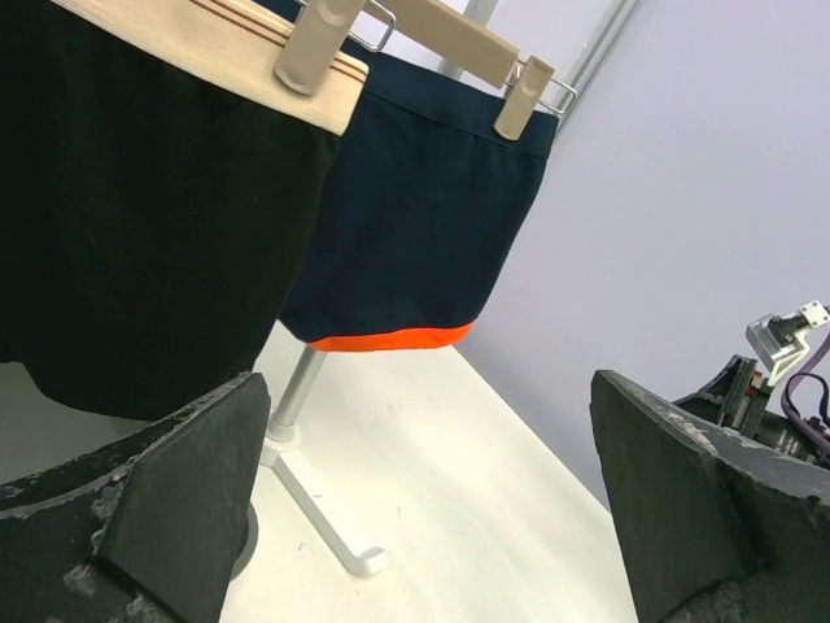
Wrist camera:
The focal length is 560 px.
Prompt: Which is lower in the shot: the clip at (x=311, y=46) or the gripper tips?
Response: The gripper tips

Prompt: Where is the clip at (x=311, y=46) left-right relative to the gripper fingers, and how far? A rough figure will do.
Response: Left 5 centimetres

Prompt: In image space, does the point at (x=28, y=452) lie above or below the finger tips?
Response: Below

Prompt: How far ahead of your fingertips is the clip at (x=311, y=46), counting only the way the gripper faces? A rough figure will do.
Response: Approx. 17 centimetres

